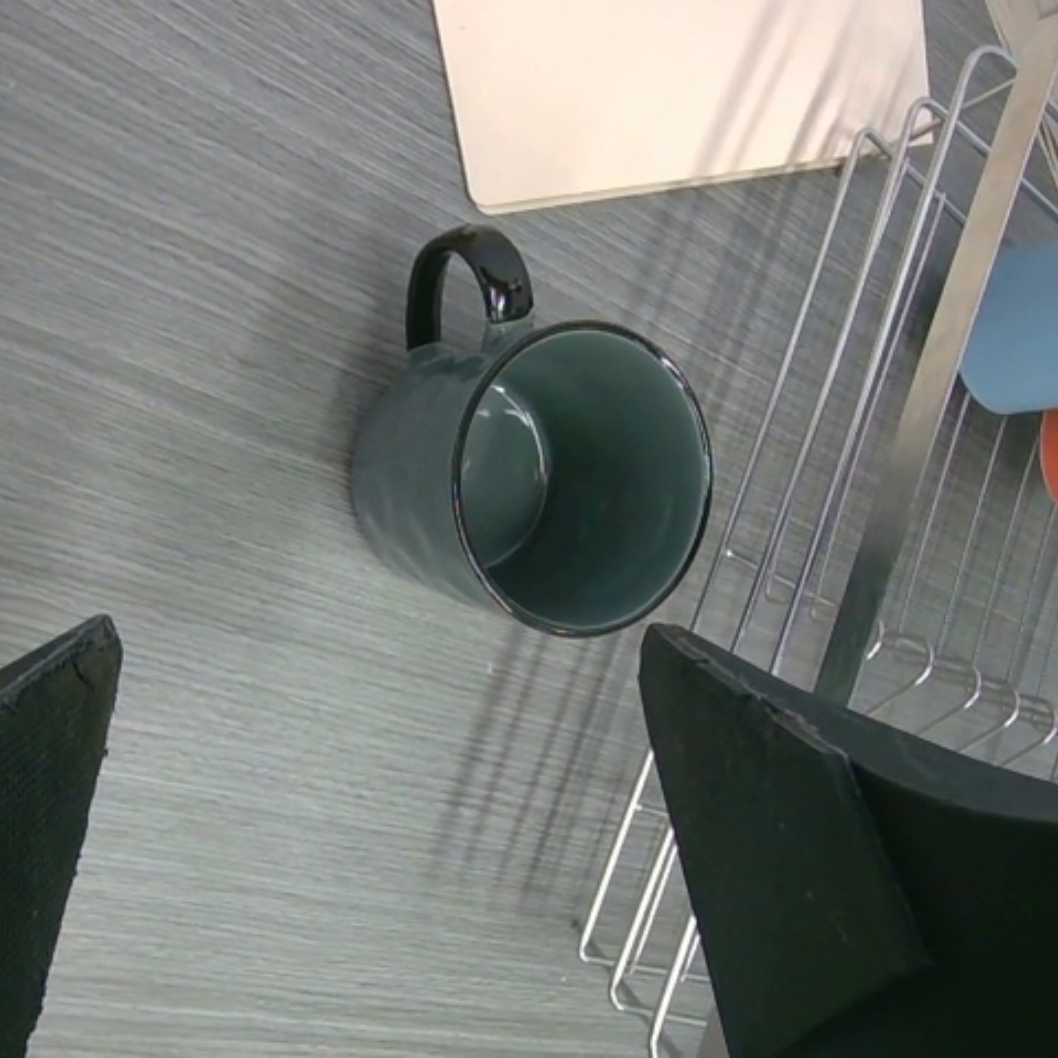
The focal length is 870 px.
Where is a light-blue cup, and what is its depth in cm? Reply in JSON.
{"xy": [1039, 342], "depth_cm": 36.9}
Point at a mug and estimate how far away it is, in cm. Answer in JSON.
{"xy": [534, 463], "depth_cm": 32.8}
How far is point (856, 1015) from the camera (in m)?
0.084
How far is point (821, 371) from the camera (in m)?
0.398
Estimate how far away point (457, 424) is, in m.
0.224
